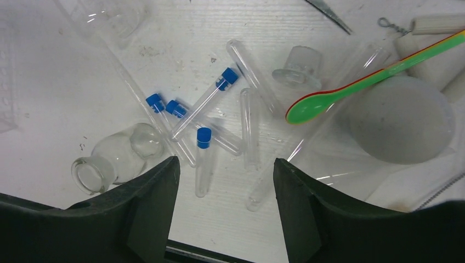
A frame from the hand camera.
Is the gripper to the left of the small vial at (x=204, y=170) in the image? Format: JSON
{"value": false}

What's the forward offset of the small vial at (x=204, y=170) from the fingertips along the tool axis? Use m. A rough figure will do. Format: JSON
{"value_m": 0.05}

